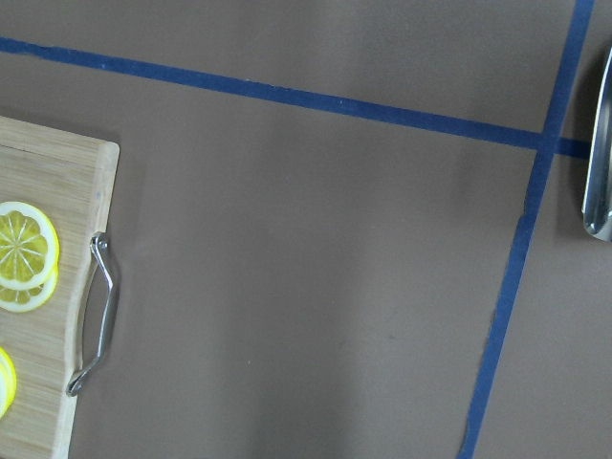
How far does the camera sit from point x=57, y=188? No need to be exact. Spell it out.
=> twelve inches
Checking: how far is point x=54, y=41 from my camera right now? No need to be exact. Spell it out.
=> twelve inches
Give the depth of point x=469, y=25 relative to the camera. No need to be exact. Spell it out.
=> ten inches
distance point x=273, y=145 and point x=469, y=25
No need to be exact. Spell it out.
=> six inches
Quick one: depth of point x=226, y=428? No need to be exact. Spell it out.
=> twelve inches
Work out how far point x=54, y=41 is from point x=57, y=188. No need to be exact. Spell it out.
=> four inches
